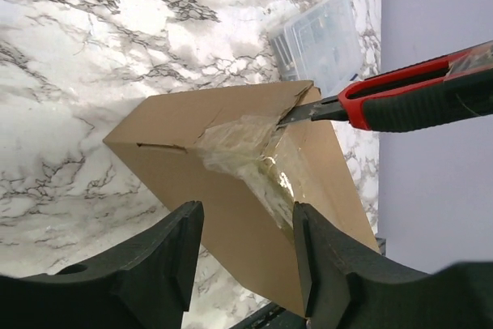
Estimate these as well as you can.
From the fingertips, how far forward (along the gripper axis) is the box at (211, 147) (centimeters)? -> 3.0 cm.
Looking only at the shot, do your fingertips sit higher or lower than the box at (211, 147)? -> Lower.
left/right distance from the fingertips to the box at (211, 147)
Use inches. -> 0.7 in left.
